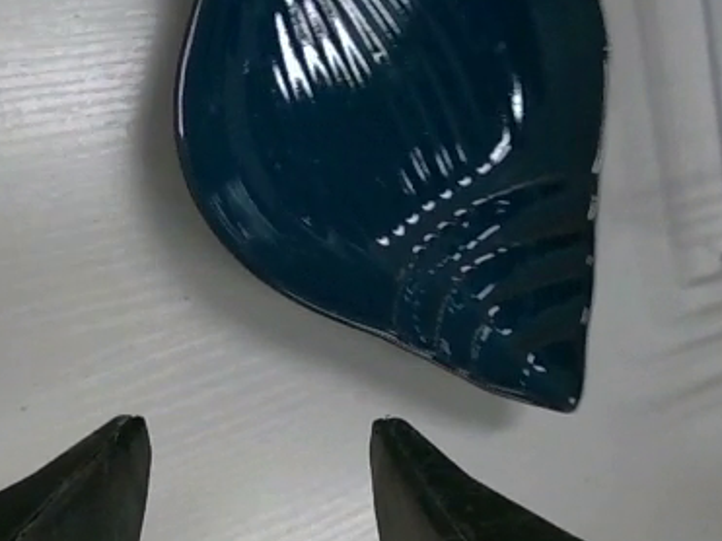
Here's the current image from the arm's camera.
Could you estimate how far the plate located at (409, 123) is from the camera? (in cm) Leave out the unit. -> 25.1
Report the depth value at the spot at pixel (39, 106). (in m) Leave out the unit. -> 0.216
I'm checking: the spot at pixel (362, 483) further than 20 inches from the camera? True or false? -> False
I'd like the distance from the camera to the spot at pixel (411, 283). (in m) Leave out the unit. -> 0.244
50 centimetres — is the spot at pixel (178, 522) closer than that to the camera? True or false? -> True
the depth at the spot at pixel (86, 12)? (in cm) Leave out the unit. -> 22.4
